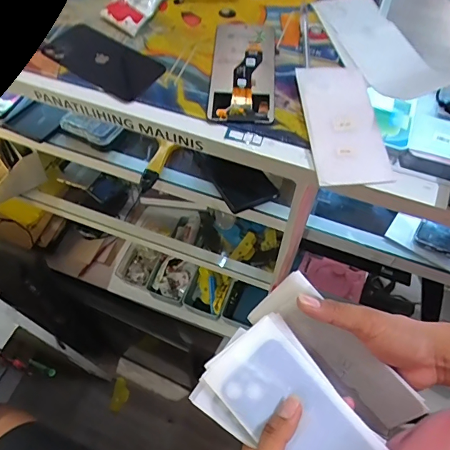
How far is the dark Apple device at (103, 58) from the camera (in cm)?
46.8
